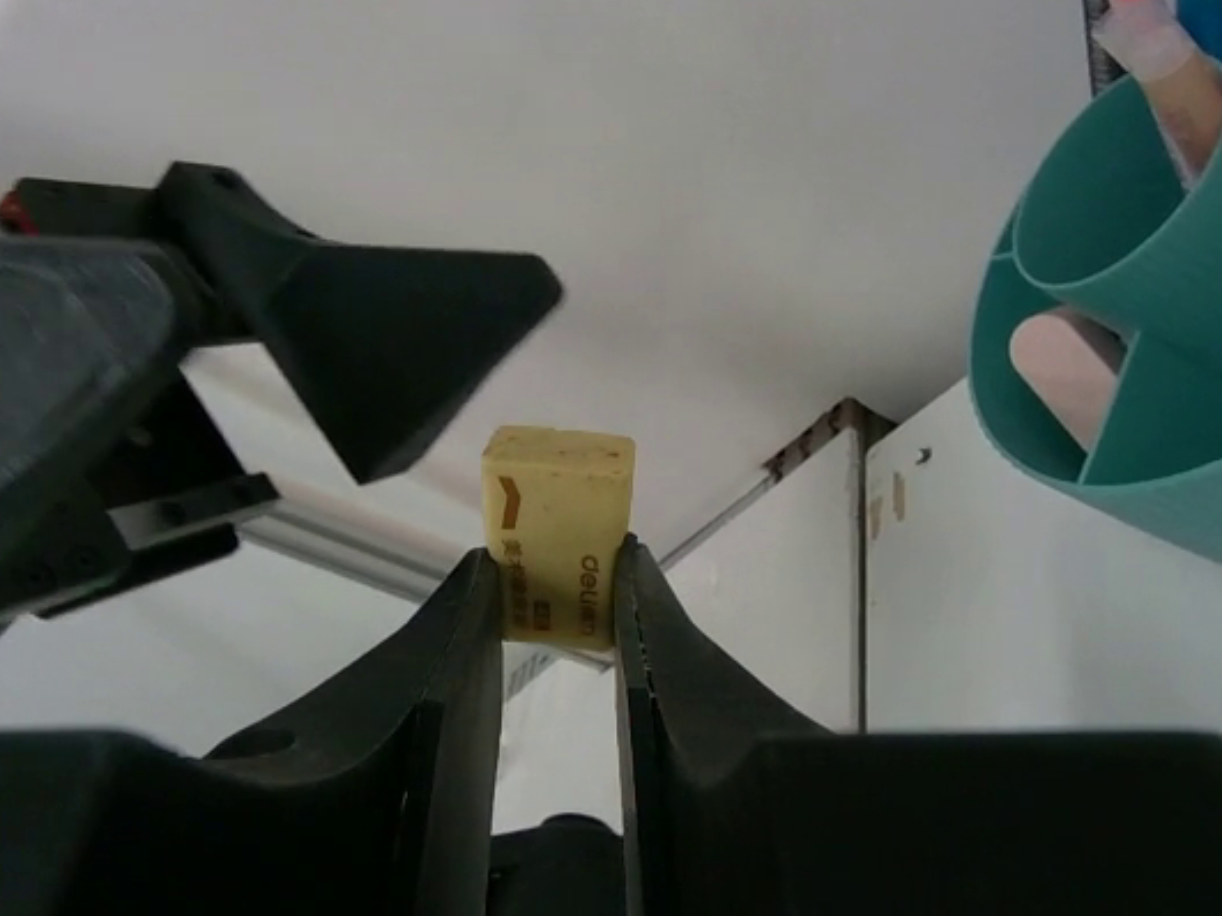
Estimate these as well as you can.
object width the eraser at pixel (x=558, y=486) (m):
0.02
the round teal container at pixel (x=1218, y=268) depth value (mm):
200
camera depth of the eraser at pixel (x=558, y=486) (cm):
13
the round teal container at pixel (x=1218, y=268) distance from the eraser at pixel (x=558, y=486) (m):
0.17
